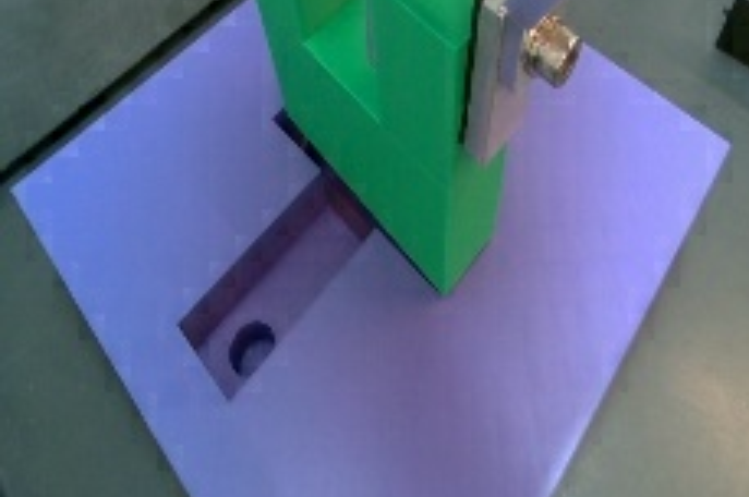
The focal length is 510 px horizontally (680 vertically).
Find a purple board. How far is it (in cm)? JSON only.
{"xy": [403, 443], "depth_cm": 17.4}
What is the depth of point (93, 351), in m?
0.25
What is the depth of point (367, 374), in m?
0.19
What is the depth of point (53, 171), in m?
0.23
